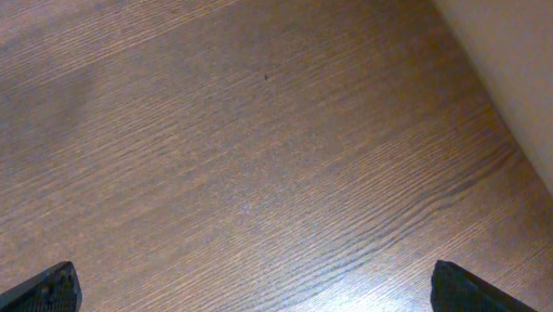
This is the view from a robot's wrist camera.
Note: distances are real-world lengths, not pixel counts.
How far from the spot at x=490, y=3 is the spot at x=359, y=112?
15.9 centimeters
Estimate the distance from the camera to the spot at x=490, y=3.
34.7 centimeters
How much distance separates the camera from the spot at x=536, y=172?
38.0 centimeters
